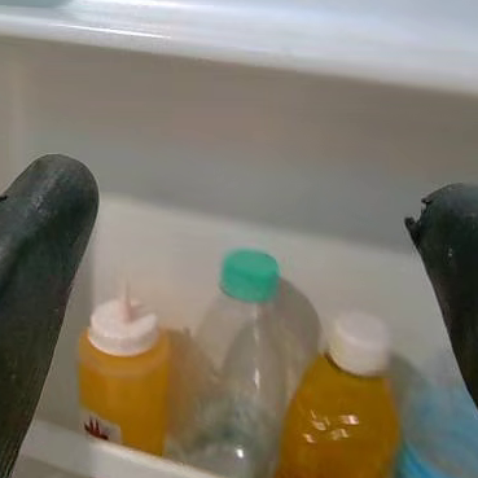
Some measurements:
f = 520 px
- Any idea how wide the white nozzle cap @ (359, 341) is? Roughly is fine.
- Just about 3 cm.
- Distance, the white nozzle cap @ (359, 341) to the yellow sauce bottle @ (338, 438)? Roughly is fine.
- Approximately 5 cm.
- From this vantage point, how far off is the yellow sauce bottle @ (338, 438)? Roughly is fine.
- Depth: 24 cm.
